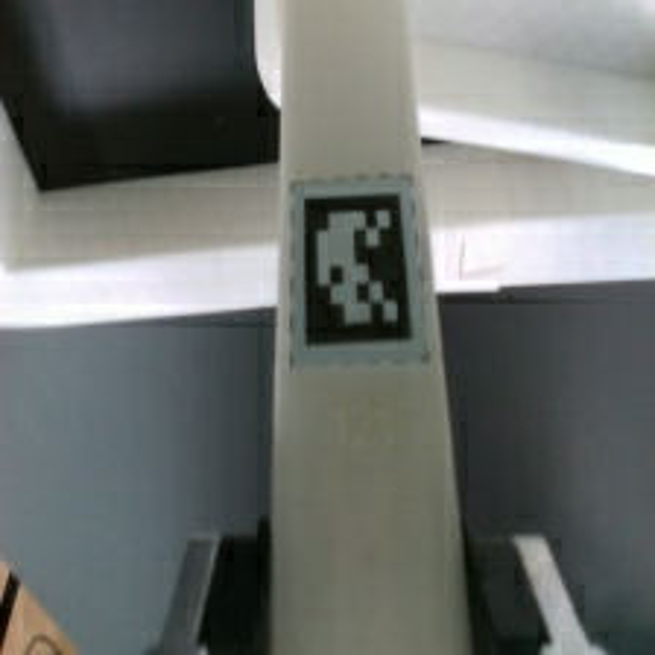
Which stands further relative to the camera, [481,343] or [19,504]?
[19,504]

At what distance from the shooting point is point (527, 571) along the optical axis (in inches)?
2.99

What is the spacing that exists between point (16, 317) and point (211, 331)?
3.47 inches

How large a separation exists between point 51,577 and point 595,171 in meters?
0.425

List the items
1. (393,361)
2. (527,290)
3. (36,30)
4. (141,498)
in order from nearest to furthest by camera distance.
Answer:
(393,361), (36,30), (527,290), (141,498)

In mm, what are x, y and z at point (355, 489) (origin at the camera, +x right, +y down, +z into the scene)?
(4, 16, 77)

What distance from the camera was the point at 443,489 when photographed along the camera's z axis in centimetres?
7.8

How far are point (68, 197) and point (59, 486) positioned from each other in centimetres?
16.7

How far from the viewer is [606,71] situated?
0.177 m

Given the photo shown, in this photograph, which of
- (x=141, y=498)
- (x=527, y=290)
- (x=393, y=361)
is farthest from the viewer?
(x=141, y=498)

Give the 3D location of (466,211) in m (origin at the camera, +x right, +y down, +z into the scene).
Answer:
(0.051, -0.024, 0.176)

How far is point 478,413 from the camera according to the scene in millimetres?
276

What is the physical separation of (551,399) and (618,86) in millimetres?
118

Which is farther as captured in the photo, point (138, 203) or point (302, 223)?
point (138, 203)

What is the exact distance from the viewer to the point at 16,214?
20.0 cm

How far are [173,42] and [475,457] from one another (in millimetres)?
221

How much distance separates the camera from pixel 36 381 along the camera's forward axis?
275 millimetres

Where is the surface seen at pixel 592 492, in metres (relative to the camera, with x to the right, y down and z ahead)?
(0.174, 0.064, 0.311)

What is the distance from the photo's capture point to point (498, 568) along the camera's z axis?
0.076m

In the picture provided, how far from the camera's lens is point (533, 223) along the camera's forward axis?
177mm

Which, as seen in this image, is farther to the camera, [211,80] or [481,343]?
[481,343]

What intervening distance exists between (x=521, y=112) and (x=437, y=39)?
3.6 cm

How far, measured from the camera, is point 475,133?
171 millimetres
